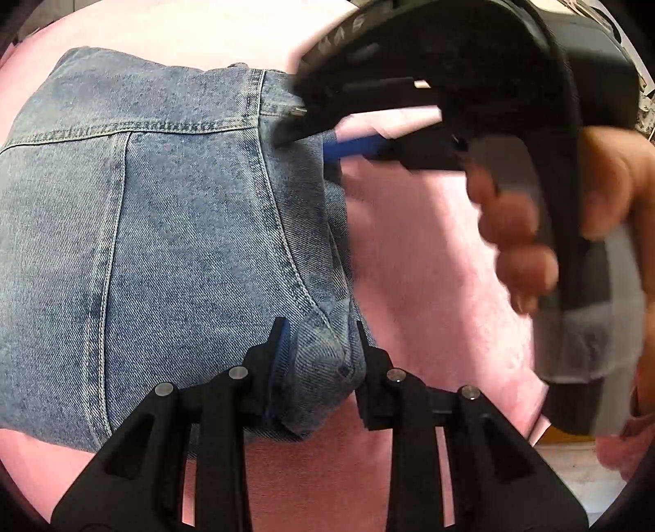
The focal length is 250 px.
measured depth of the point at <161, 249>: 113 mm
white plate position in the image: no white plate visible
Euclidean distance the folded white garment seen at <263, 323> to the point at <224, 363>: not in the image
folded jeans in frame: 1
